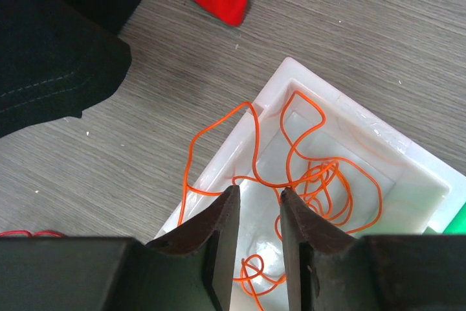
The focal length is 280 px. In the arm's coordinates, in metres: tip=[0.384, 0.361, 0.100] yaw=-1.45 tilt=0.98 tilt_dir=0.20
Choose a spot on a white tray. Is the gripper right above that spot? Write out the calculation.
White tray: at (413, 165)
Where the gripper would land: (271, 190)
Offset right in the image: about 0.081 m
Offset up in the image: about 0.013 m
Image right, in the arm's axes = (cos(yaw), sin(yaw)) = (cos(-1.45), sin(-1.45)) = (0.121, -0.993)
Image up, in the arm's axes = (-sin(yaw), cos(yaw)) = (0.993, 0.121)
Move = offset right * image right + offset up * image up = 0.081 * (0.121, -0.993) + 0.013 * (0.993, 0.121) = (0.023, -0.079) m
Goal = tip + move = (0.384, 0.361) + (0.023, -0.079) = (0.407, 0.282) m
Length of the move = sqrt(0.023^2 + (-0.079)^2) = 0.082 m
Lined up (within 0.02 m)? 0.082 >= 0.02, so no
